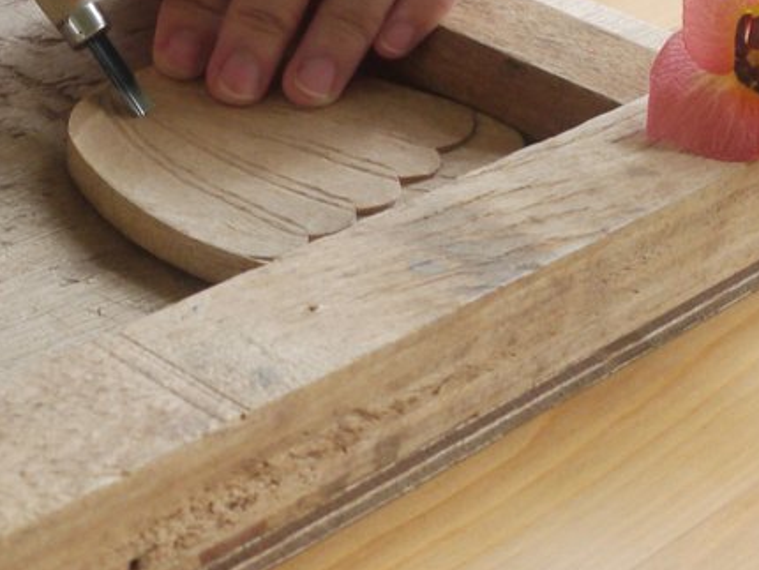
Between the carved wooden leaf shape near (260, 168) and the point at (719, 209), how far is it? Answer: The distance is about 13.2 centimeters.
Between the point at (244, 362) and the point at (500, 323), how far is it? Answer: The distance is about 7.7 centimeters.
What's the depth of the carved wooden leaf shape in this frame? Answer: Its depth is about 76.3 centimeters.
